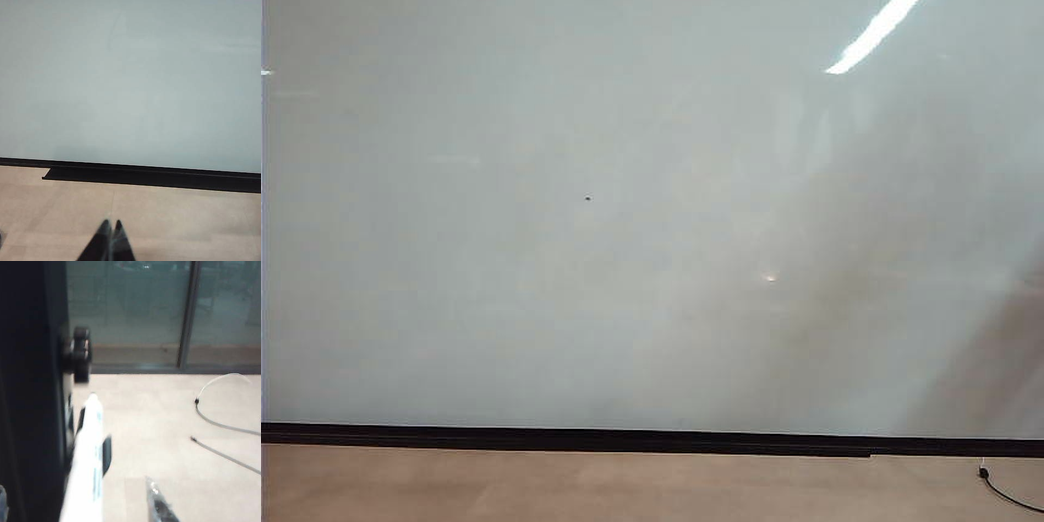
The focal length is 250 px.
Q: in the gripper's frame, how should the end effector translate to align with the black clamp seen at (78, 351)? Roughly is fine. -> 0 inches to the right, then 2 inches up.
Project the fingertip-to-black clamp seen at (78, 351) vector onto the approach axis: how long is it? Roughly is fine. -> 1 inch.
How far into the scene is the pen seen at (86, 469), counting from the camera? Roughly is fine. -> 4 inches.
